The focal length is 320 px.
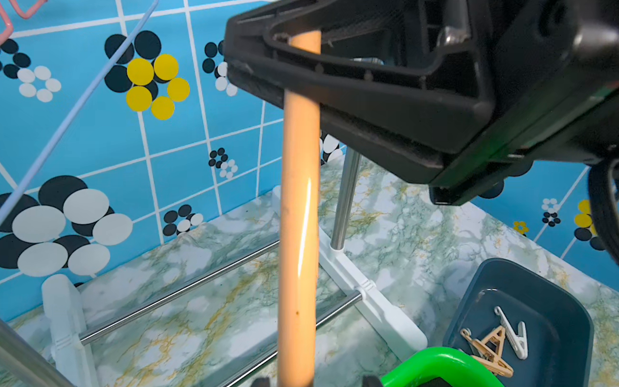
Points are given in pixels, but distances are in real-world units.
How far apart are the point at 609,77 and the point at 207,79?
20.19 inches

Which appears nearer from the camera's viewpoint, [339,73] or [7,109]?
[339,73]

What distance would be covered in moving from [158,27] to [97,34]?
0.07 m

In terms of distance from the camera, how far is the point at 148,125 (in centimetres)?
47.7

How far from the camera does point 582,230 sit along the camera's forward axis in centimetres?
64.1

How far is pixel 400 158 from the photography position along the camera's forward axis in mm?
110

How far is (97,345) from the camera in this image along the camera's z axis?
0.45 metres

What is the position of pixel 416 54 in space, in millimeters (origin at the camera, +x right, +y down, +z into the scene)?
(35, -43, 109)

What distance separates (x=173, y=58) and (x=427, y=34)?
0.44m

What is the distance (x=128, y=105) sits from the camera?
44.7 cm

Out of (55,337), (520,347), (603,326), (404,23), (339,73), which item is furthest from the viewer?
(603,326)

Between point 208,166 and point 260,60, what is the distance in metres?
0.51

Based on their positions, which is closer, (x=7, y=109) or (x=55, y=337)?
(x=7, y=109)

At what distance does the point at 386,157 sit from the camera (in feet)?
0.37

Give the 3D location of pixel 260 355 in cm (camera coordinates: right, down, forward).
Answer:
(-6.5, 20.6, 42.4)

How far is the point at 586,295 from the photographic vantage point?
0.58 m

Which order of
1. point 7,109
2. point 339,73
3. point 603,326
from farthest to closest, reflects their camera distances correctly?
point 603,326 > point 7,109 > point 339,73

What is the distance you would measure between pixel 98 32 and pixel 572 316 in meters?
0.75

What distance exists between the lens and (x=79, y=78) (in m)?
0.40

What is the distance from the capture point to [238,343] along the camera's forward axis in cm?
46.6

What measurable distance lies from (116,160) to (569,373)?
2.279ft

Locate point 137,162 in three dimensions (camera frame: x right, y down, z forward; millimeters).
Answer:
(-263, -43, 493)

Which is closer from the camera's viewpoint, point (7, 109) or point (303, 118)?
point (303, 118)
